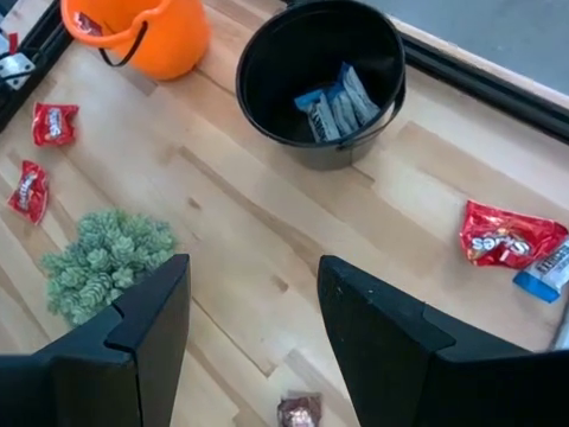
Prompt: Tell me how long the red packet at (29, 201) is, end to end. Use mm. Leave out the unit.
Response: 73

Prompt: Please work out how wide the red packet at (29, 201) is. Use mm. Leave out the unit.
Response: 45

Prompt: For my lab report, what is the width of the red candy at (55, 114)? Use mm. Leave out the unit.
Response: 61

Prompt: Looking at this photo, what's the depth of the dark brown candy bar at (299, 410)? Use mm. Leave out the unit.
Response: 363

